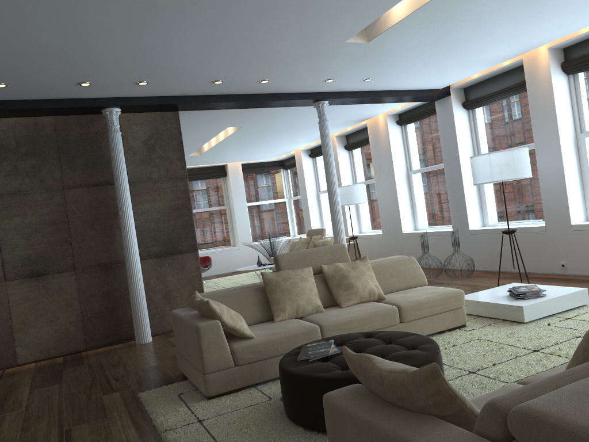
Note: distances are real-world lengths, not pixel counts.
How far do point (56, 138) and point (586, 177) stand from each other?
268 inches

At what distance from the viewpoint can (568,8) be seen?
5.20m

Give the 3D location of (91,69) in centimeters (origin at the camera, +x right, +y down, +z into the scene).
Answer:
(-201, -149, 505)

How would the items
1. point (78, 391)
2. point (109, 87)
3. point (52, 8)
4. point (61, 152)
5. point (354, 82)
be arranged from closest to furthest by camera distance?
point (52, 8) < point (78, 391) < point (109, 87) < point (61, 152) < point (354, 82)

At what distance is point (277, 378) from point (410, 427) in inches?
104

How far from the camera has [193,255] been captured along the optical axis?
22.5 ft

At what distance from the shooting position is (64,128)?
247 inches

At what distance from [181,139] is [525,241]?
16.7 ft

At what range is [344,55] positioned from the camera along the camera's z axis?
18.8ft

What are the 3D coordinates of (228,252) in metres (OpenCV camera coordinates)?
(-1.83, 0.88, 14.09)

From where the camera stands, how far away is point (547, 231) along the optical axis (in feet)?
23.0

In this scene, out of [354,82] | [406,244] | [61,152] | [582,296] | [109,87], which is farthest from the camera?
[406,244]

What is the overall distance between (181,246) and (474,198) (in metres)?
4.81

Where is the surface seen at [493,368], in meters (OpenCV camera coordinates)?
(1.40, 1.04, 3.61)

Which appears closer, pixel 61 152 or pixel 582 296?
pixel 582 296

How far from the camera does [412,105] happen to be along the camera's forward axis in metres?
9.33

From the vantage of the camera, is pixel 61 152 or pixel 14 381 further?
pixel 61 152

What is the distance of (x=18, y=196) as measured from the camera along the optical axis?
6.02m

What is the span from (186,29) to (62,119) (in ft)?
8.96

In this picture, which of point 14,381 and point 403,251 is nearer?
point 14,381

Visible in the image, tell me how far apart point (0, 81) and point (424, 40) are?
439cm

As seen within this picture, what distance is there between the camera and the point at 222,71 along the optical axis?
5.70 m

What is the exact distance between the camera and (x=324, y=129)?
294 inches
